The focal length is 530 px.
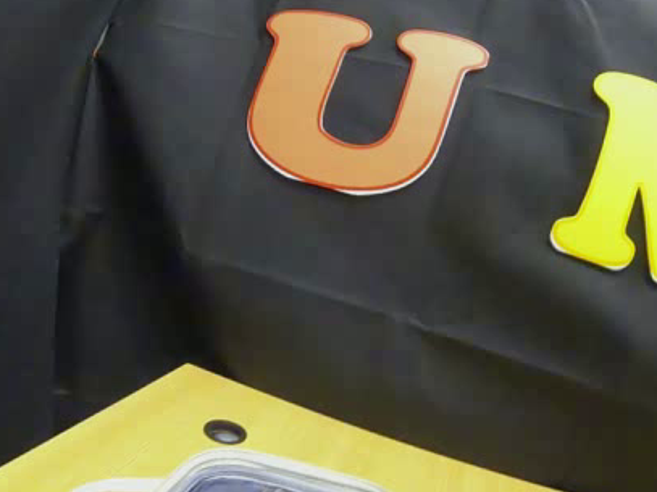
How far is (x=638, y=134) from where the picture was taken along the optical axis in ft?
1.767

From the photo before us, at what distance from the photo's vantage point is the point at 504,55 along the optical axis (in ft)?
1.946

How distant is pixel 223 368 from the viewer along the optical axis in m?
0.699

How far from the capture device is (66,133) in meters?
0.687

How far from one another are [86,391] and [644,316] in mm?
826

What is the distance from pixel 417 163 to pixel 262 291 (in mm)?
273

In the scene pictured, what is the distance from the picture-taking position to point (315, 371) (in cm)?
66.3

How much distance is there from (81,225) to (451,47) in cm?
58.3

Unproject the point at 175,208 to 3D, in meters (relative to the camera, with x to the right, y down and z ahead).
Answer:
(-0.211, -0.064, 0.687)

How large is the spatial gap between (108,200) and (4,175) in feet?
0.557

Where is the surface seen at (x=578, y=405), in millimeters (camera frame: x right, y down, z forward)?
(327, 223, 576)

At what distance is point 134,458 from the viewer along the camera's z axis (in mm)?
437

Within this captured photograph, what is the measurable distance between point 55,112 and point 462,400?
2.445 ft

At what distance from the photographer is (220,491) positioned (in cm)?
36.4

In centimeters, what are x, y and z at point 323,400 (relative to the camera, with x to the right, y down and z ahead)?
(-0.7, 23.9, 66.6)

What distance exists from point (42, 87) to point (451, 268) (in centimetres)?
64.7

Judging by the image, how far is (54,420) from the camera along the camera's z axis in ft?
2.333

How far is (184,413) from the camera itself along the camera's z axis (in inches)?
22.20
